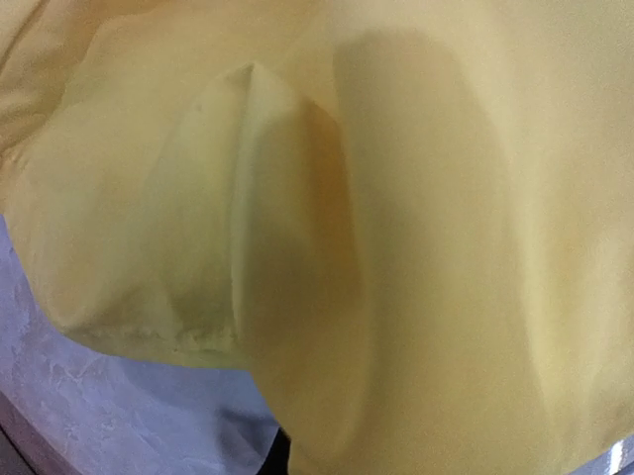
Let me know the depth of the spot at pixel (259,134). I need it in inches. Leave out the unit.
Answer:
3.1
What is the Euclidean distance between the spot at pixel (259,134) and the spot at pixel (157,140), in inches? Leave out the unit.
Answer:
1.3
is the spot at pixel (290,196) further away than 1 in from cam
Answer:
Yes.
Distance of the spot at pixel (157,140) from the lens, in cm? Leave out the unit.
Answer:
8.5
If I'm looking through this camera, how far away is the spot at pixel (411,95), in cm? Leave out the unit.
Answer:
7.5
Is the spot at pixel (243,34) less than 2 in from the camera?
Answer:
No.
